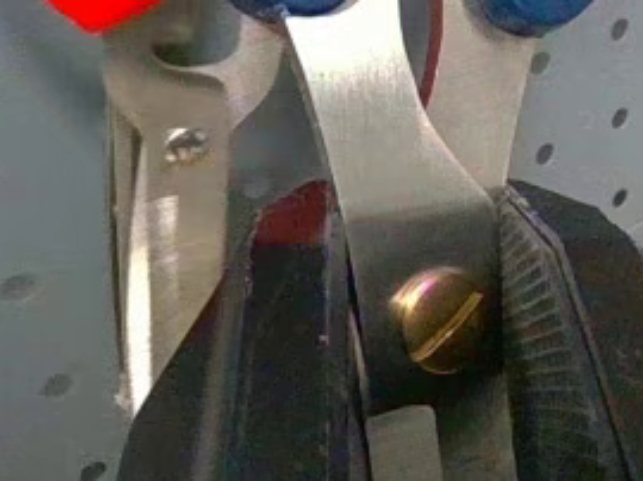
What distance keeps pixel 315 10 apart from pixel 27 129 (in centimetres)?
8.7

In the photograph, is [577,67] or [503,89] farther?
[577,67]

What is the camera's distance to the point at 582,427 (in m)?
0.070

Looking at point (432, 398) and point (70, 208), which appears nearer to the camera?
point (432, 398)

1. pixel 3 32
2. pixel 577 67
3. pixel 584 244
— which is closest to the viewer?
pixel 584 244

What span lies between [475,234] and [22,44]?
0.289 feet

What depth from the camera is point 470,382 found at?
96mm

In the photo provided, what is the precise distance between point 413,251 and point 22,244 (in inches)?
3.72

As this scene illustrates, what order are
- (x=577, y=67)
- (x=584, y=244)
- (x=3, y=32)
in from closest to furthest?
1. (x=584, y=244)
2. (x=3, y=32)
3. (x=577, y=67)

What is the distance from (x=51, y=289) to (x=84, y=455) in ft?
0.134

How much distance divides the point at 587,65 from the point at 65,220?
0.121 meters

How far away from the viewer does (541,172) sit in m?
0.221

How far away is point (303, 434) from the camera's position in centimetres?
6.6

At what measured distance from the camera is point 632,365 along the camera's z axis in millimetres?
71

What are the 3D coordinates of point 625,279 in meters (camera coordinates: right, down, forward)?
(0.025, 0.003, 0.079)

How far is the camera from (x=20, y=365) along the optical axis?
176mm

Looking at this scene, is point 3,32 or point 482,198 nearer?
point 482,198

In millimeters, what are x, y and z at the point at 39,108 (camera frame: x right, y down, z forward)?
(-47, -22, 154)

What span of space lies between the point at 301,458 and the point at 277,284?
1.8 cm

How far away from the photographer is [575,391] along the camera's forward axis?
0.072m

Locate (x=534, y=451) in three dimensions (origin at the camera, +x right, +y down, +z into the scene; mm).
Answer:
(18, 18, 82)

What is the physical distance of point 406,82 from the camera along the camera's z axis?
8.8 centimetres

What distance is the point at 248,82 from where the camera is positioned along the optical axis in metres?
0.119
